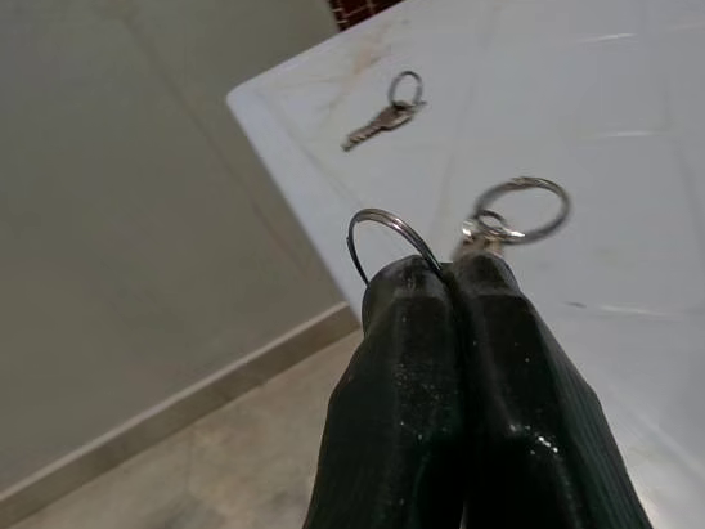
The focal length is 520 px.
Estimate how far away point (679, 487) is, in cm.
13.8
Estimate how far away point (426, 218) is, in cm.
26.3
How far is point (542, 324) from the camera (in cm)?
7.1
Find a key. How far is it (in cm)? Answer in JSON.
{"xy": [395, 115], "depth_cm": 36.3}
